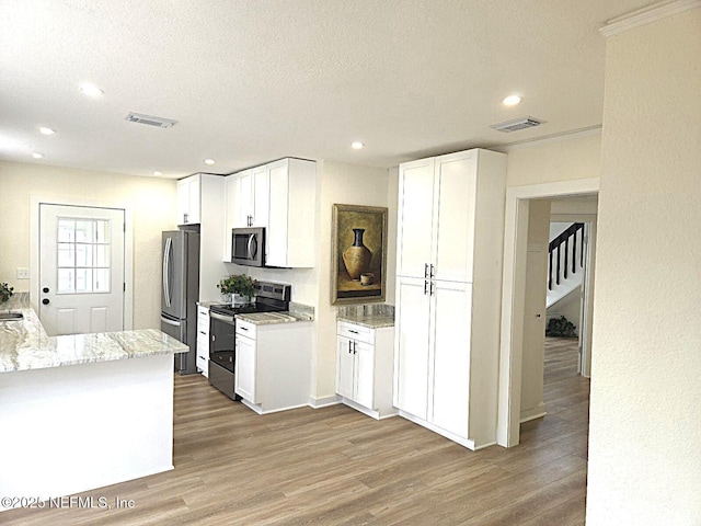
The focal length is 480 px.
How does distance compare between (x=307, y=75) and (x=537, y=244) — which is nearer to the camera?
(x=307, y=75)

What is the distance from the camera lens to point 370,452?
3.80 meters

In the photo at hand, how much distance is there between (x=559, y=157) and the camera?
3.58m

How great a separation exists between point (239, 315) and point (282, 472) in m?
1.91

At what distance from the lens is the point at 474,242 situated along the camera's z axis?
3.76 metres

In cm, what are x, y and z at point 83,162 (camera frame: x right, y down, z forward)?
(-284, -107, 516)

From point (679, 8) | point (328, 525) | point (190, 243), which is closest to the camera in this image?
point (679, 8)

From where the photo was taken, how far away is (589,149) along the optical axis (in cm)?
337

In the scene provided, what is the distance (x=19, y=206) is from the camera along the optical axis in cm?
536

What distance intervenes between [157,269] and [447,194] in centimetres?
409

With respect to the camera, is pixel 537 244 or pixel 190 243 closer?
pixel 537 244

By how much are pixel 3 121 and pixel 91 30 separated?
204 cm

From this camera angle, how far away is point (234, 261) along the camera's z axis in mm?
5574

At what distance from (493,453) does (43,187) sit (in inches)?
213

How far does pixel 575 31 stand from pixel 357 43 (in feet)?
2.77

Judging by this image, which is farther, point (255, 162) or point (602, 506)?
point (255, 162)

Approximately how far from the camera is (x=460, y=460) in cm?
367

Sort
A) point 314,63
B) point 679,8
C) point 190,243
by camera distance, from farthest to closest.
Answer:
point 190,243, point 314,63, point 679,8

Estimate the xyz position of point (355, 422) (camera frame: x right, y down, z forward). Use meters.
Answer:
(0.05, 1.46, 4.44)

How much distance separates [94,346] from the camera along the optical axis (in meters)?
3.16

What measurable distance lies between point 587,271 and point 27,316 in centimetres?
633

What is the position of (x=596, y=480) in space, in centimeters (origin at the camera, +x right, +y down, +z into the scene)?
(95, 84, 187)

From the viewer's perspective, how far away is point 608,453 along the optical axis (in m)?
1.82
